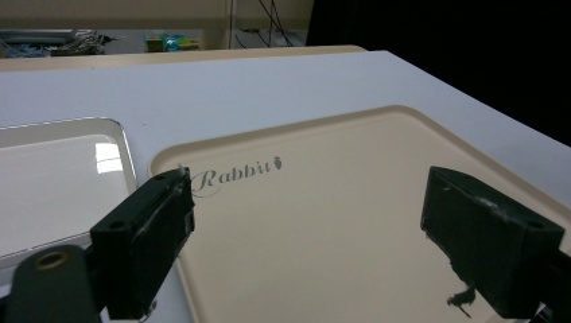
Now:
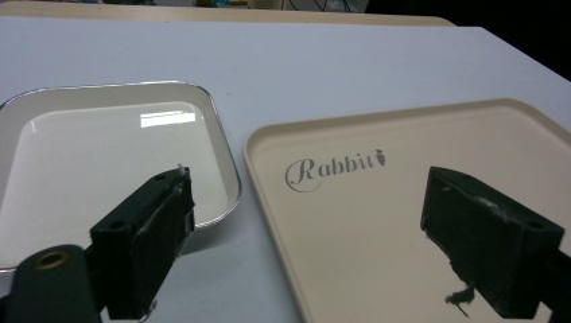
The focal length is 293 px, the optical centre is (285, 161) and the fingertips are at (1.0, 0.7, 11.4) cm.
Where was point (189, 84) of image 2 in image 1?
[101, 117]
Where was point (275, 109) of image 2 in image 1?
[185, 133]
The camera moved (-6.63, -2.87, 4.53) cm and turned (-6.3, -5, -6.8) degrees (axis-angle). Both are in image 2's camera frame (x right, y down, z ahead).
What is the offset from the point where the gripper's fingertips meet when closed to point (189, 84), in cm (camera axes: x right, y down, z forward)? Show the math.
Match in image 1: (101, 117)
Lens distortion: small
Without the rotation = (101, 117) rotated by (6.3, 5, 6.8) degrees = (139, 67)
Disparity in x = 139 - 189 = -50 px
Pixels from centre = 139 - 285 = -146 px
Depth = (focal length · move right - pixels from centre · move ahead) / disparity = (293 · (-6.63) - (-146) · 4.53) / (-50) = (-1942.59 - (-661.38)) / (-50) = -1281.21 / (-50) = 25.6 cm
Right of the camera = (x - centre x) · depth / focal length = (189 - 285) · 25.6 / 293 = -8.4 cm
Down from the camera = (y - centre y) · depth / focal length = (84 - 161) · 25.6 / 293 = -6.7 cm
From the fingertips = (right, down, depth) - fingertips = (-8.4, -6.7, 25.6) - (1.0, 0.7, 11.4) = (-9.4, -7.4, 14.2) cm
Would the fingertips close on that exact spot? no
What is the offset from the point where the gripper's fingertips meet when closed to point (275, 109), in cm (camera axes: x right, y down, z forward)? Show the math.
Match in image 1: (185, 133)
Lens distortion: small
Without the rotation = (185, 133) rotated by (6.3, 5, 6.8) degrees = (217, 91)
Disparity in x = 217 - 275 = -58 px
Pixels from centre = 217 - 285 = -68 px
Depth = (focal length · move right - pixels from centre · move ahead) / disparity = (293 · (-6.63) - (-68) · 4.53) / (-58) = (-1942.59 - (-308.04)) / (-58) = -1634.55 / (-58) = 28.2 cm
Right of the camera = (x - centre x) · depth / focal length = (275 - 285) · 28.2 / 293 = -1.0 cm
Down from the camera = (y - centre y) · depth / focal length = (109 - 161) · 28.2 / 293 = -5.0 cm
From the fingertips = (right, down, depth) - fingertips = (-1.0, -5.0, 28.2) - (1.0, 0.7, 11.4) = (-2.0, -5.7, 16.8) cm
Would the fingertips close on that exact spot? no
